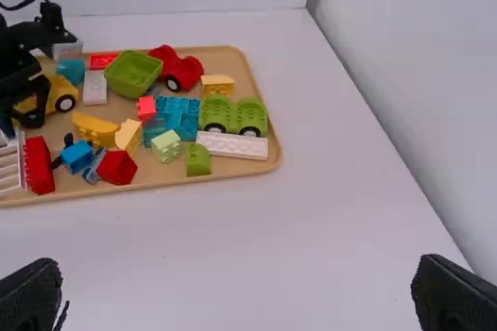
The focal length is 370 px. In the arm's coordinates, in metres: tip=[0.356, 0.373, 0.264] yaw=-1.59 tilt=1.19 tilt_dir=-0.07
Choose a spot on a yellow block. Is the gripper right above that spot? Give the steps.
Yellow block: pixel (96, 130)
Spot straight below the gripper: below the picture
Offset right in the picture: about -0.148 m
Offset up in the picture: about 0.280 m
Picture right, in the arm's axes = (cos(yaw), sin(yaw)) = (cos(-1.59), sin(-1.59)) = (-0.019, -1.000)
Picture up, in the arm's axes = (-sin(yaw), cos(yaw)) = (1.000, -0.019)
Move = offset right * picture right + offset up * picture up = -0.148 * (-0.019, -1.000) + 0.280 * (1.000, -0.019) = (0.283, 0.143) m
New position = tip + move = (0.356, 0.373) + (0.283, 0.143) = (0.639, 0.516) m
Length of the move = sqrt(0.283^2 + 0.143^2) = 0.317 m
Lined up (within 0.02 m)? 0.317 >= 0.02, so no
